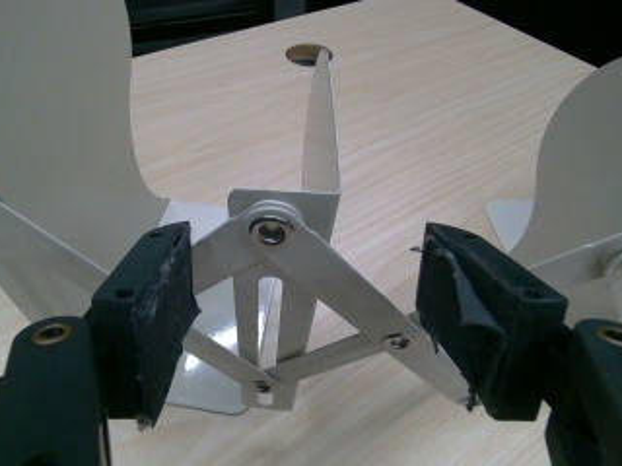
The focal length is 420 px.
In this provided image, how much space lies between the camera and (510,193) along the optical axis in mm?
331

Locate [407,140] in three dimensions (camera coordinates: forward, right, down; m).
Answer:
(0.363, 0.079, -0.078)

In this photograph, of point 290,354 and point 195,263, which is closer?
point 195,263

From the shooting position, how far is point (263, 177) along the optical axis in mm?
319

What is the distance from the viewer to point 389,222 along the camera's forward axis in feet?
0.99

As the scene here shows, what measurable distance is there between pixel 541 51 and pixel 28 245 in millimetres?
543

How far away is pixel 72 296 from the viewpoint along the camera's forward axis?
0.14m

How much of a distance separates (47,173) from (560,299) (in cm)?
19.2

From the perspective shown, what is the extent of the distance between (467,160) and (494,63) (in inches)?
7.01

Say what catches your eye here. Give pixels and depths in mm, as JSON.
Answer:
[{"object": "crossed link bars", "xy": [317, 270], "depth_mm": 90}]

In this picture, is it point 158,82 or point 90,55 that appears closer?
point 90,55

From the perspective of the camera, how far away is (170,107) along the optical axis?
1.210 ft

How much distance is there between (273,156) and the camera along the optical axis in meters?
0.34

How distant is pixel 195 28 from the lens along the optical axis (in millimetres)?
1001

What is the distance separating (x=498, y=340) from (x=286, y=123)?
0.32 m

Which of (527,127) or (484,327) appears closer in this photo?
(484,327)

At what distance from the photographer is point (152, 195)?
269mm

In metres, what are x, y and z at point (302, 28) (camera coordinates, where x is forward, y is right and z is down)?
(0.488, -0.011, -0.238)
